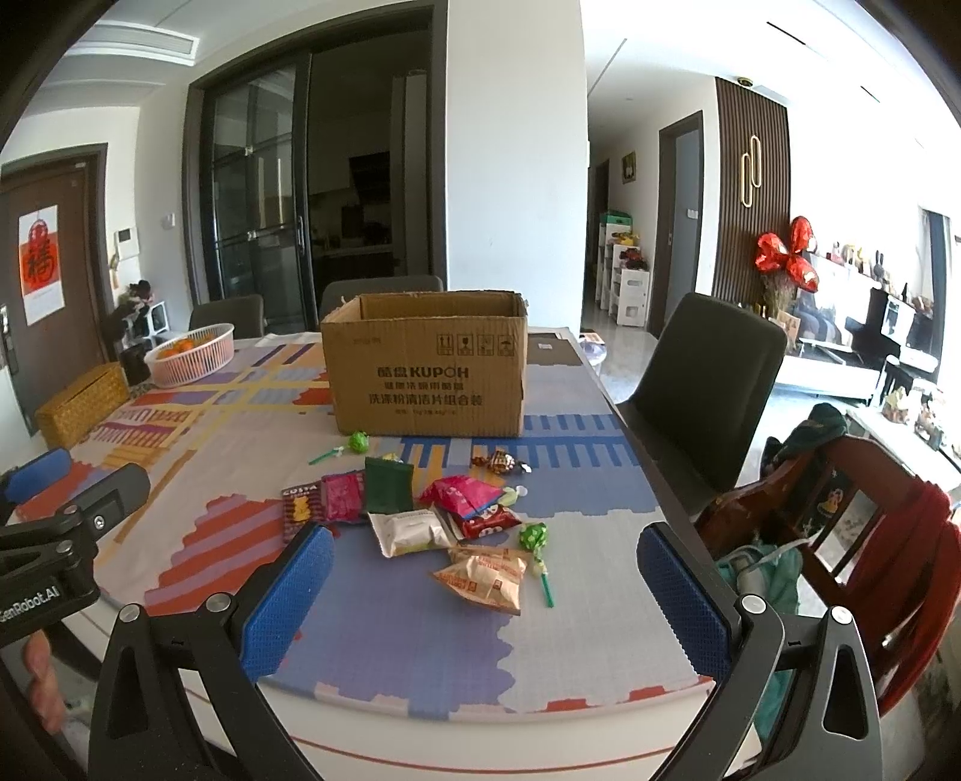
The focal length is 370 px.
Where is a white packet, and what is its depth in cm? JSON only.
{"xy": [408, 531], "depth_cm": 28.1}
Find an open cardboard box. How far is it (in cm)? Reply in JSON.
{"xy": [426, 375], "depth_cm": 40.5}
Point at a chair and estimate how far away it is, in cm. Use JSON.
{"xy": [709, 391], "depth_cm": 70.1}
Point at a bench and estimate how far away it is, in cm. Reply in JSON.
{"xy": [600, 679], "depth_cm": 18.8}
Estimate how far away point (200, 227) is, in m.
1.469
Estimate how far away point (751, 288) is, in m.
2.073
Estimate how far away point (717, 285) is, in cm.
212.1
